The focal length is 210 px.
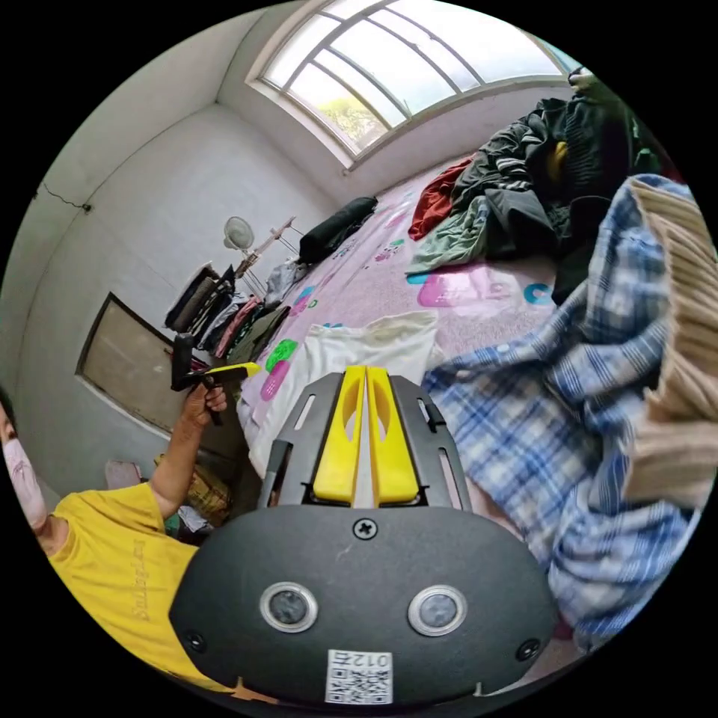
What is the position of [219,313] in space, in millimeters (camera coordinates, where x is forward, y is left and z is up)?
(1089, 839, 323)

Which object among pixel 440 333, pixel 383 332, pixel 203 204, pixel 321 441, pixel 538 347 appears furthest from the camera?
pixel 203 204

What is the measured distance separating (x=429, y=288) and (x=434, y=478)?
436mm

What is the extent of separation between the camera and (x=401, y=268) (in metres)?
0.559

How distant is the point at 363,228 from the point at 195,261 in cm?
190.0

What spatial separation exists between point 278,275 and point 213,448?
7.704 ft

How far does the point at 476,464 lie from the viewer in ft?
0.634

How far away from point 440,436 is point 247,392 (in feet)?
2.657

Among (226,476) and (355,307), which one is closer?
(355,307)

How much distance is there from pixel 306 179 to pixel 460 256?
3126 millimetres

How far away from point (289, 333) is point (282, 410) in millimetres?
416

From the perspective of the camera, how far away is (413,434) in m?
0.076

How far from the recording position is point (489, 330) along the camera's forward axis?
0.901ft

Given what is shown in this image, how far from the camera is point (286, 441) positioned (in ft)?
0.238

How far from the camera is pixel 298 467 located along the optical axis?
0.211 feet

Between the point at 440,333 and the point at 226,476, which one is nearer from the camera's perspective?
the point at 440,333

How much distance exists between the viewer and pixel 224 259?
1925mm

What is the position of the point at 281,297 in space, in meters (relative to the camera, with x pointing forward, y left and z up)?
(1.392, 0.545, 0.490)

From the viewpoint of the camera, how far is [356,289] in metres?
0.654

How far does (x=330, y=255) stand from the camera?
1301 millimetres

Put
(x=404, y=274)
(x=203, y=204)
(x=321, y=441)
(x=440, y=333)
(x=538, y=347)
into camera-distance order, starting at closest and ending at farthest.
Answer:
(x=321, y=441) → (x=538, y=347) → (x=440, y=333) → (x=404, y=274) → (x=203, y=204)

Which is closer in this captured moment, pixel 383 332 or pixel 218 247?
pixel 383 332

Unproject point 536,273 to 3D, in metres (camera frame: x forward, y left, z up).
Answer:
(0.261, -0.304, 0.159)
